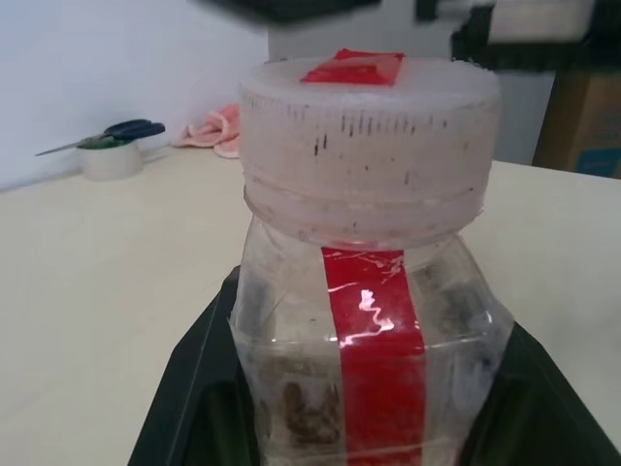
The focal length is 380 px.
Query: Tell me if the point at column 209, row 311 is nearer to the camera than 10 centimetres.
Result: yep
Query: When you look at this picture and think about how far things are from the camera, which would you say is nearer, the point at column 604, row 145 or the point at column 325, row 440?
Result: the point at column 325, row 440
Query: What distance separates the point at column 390, row 328 from the camera?
Result: 5.9 centimetres
Query: How far back from the lens is the point at column 251, row 359?
Result: 6.2 centimetres
Query: I'm wondering how far the point at column 209, row 311 is from the point at column 251, row 359.
Result: 1.5 centimetres
Query: How far does the point at column 257, row 374 lie from the point of view of this shot?
Result: 6.1 centimetres
